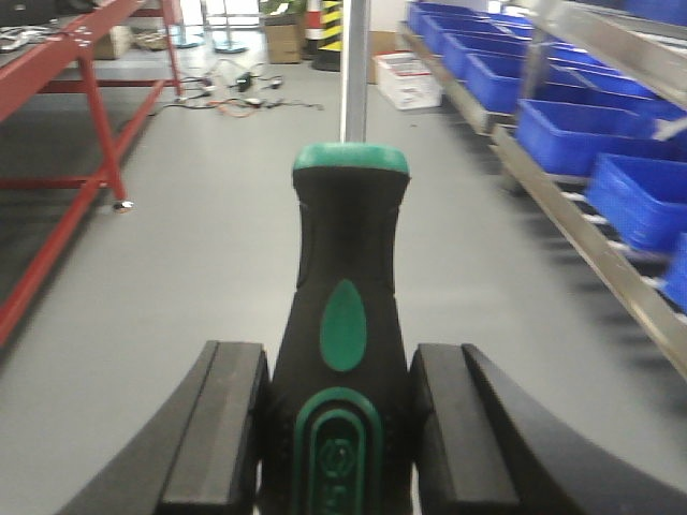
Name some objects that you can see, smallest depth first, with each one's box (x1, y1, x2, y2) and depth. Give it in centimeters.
metal rack: [399, 0, 687, 379]; 127.2 cm
blue plastic bin: [661, 233, 687, 312]; 132.3 cm
blue plastic bin: [586, 154, 687, 253]; 147.2 cm
red metal frame: [0, 0, 181, 347]; 158.2 cm
blue plastic bin: [516, 100, 678, 177]; 179.7 cm
blue plastic bin: [466, 55, 584, 114]; 228.3 cm
blue plastic bin: [442, 34, 527, 79]; 269.1 cm
blue plastic bin: [422, 16, 506, 54]; 311.4 cm
white box: [375, 52, 442, 111]; 323.8 cm

